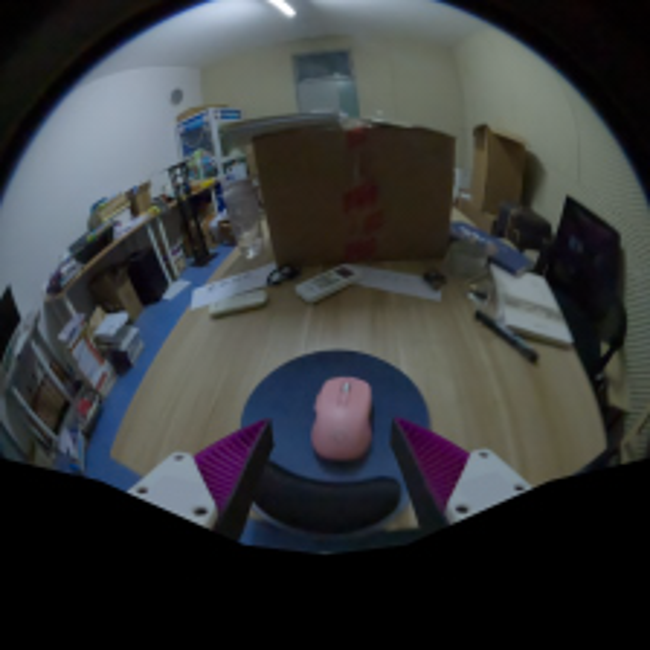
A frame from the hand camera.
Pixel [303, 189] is 19 cm above the work surface.
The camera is 28 cm above the work surface.
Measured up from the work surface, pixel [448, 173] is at 22 cm.
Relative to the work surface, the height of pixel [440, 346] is 0 cm.
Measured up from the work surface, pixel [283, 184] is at 20 cm.
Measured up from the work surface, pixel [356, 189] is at 18 cm.
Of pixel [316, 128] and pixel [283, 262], pixel [283, 262] is lower.
